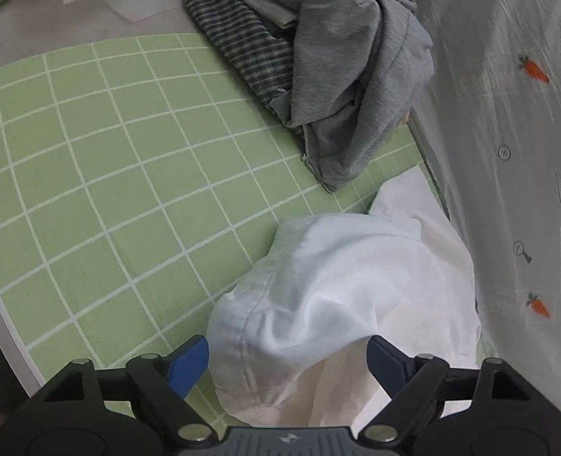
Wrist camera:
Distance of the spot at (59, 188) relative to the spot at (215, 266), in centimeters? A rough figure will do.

around 13 centimeters

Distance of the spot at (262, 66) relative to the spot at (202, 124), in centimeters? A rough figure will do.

around 9 centimeters

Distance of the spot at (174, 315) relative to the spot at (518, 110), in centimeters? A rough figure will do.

around 62 centimeters

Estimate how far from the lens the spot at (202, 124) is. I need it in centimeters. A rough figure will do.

around 26 centimeters

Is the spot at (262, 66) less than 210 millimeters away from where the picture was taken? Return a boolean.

false

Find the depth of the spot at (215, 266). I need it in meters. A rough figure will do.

around 0.23 meters

